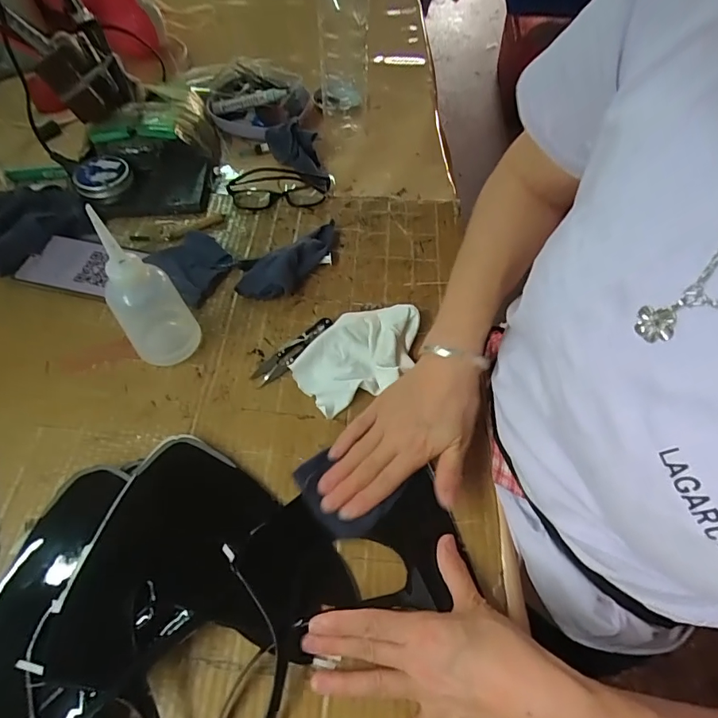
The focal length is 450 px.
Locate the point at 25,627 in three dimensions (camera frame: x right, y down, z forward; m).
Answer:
(-0.233, 0.188, 0.314)

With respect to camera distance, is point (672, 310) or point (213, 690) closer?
point (672, 310)

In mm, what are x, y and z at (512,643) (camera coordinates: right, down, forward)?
(99, 183, 288)

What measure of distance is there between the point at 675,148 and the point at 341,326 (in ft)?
1.04

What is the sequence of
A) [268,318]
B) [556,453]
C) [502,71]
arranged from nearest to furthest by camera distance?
[556,453], [268,318], [502,71]

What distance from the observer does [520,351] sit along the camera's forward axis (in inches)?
13.11

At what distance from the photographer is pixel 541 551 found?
14.06 inches

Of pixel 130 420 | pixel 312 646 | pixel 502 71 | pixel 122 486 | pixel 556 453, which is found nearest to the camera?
pixel 556 453

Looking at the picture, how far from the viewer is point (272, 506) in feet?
1.26

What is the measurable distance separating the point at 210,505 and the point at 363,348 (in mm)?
209

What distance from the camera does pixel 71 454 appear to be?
0.41 m

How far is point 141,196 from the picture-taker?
567 millimetres

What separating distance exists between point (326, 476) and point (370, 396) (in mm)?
93

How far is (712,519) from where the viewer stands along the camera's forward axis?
0.624 ft

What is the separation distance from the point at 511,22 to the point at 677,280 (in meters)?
2.52

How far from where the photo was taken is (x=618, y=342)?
21.8 centimetres

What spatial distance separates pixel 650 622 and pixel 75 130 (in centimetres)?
90.6

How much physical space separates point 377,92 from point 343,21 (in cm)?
17.4

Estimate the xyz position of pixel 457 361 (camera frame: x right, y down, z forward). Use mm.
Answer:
(82, 2, 375)

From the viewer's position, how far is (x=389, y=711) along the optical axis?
1.038ft

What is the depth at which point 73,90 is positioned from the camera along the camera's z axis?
54.8cm

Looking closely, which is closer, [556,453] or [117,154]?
[556,453]

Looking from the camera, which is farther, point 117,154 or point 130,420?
point 117,154
